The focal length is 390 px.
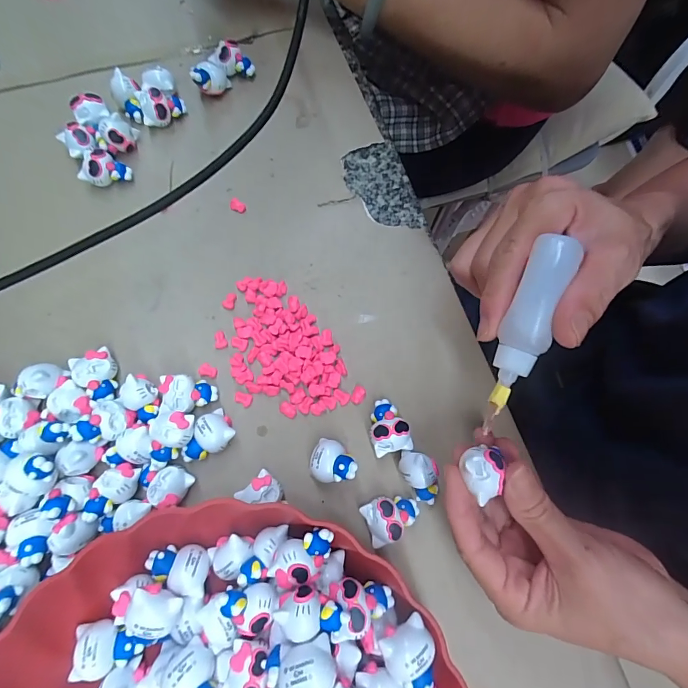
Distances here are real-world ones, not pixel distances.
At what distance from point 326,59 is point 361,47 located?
9.2 cm

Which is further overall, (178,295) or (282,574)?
(178,295)

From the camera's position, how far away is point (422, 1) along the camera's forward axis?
300 millimetres

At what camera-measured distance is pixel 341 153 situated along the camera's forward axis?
322 mm

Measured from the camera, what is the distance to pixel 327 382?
27.0cm

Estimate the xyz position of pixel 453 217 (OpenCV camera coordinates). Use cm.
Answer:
(18.3, -21.2, 65.1)

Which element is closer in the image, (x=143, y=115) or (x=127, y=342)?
(x=127, y=342)

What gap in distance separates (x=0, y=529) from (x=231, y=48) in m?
0.375

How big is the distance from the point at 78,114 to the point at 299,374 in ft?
0.889

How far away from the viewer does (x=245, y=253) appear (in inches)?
11.63

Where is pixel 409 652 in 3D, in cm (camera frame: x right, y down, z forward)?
(3.1, 14.9, 18.8)

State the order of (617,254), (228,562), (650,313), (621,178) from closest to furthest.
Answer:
(617,254), (228,562), (650,313), (621,178)

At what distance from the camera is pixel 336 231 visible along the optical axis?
30.2 centimetres

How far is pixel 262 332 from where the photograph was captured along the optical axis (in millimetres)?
278

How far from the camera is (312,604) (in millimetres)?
184

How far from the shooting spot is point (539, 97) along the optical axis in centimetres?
33.1

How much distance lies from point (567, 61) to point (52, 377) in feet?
1.430

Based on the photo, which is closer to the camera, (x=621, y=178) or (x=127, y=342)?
(x=127, y=342)

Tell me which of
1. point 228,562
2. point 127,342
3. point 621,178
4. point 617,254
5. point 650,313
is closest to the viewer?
point 617,254

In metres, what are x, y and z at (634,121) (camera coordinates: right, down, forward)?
(0.431, -0.330, 0.578)

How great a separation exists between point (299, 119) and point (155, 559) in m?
0.337

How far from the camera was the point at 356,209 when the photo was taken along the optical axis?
30.3 cm

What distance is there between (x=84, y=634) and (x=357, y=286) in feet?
0.869
